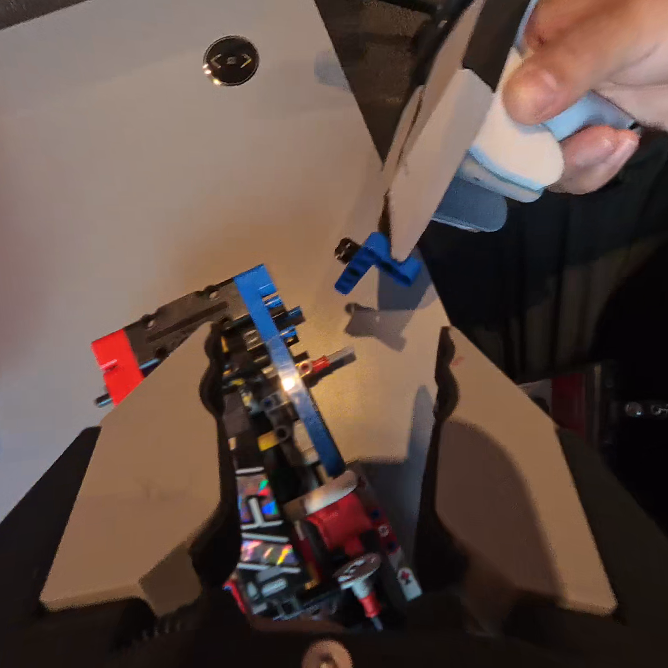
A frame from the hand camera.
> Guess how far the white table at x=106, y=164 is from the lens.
About 272 mm
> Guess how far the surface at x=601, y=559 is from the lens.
About 63 mm
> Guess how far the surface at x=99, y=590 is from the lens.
About 59 mm
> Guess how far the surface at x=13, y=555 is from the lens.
About 63 mm
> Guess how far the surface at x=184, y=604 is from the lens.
About 65 mm
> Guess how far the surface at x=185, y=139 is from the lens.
About 275 mm
